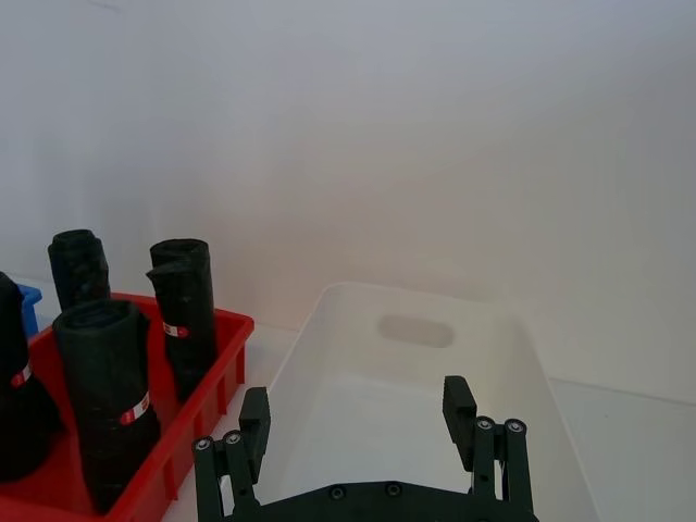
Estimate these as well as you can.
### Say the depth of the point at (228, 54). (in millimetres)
431 mm

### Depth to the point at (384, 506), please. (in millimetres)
106 mm

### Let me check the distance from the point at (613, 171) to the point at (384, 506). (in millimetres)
407 mm

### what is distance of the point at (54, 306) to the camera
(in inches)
22 in

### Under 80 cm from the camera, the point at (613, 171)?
yes

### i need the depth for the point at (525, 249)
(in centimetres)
45 cm

